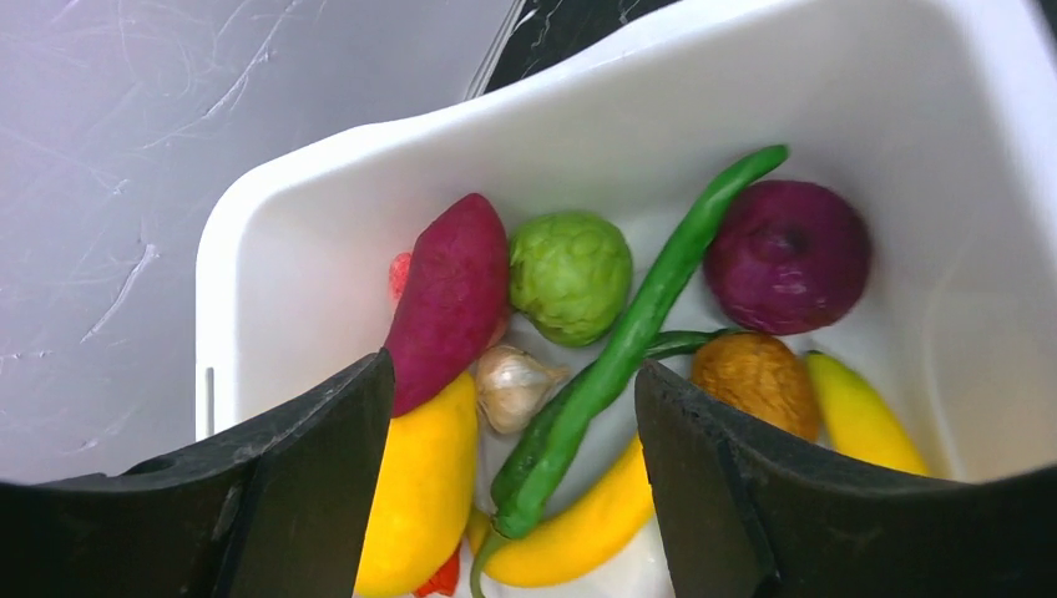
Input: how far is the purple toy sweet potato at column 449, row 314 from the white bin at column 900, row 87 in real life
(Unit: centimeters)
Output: ~18.7 centimeters.
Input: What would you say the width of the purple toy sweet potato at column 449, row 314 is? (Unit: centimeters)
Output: ~4.6 centimeters.
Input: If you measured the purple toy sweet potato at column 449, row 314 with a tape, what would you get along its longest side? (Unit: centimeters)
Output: ~10.2 centimeters.
